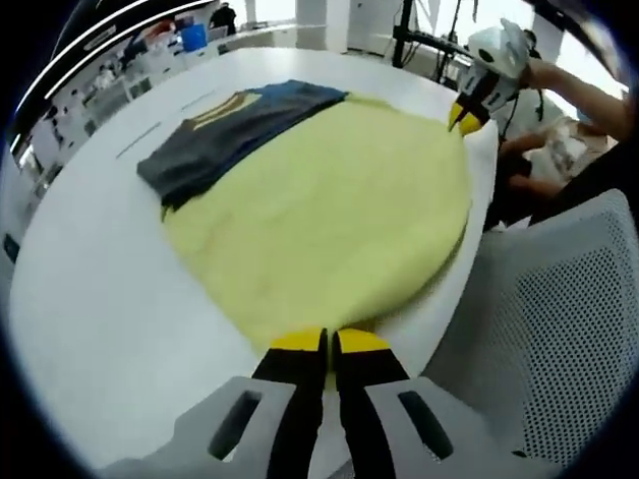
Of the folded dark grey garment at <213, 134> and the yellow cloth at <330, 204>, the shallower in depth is the yellow cloth.
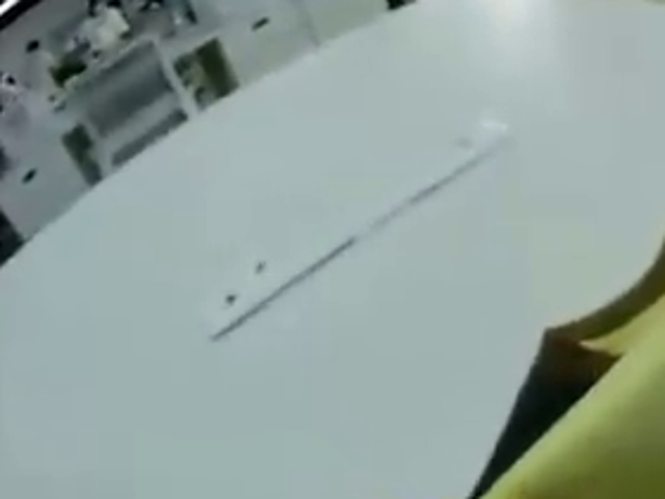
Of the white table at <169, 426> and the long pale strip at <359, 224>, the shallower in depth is the white table.
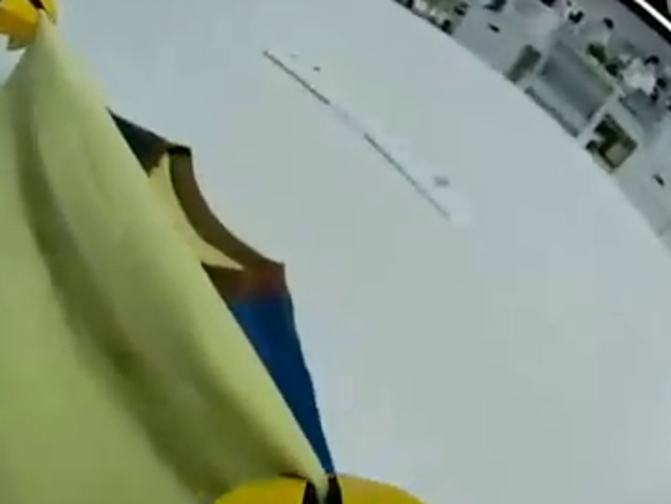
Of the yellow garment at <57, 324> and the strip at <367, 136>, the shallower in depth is the yellow garment.
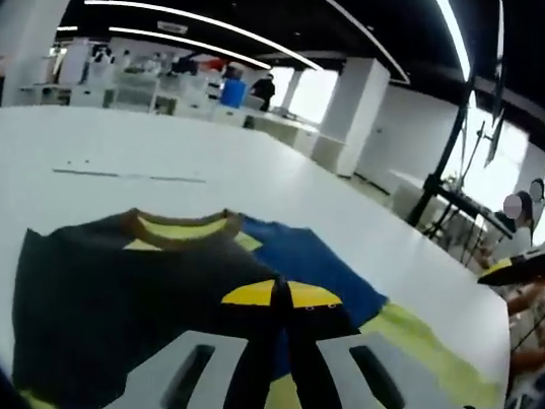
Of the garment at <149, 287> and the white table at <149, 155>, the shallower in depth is the garment.
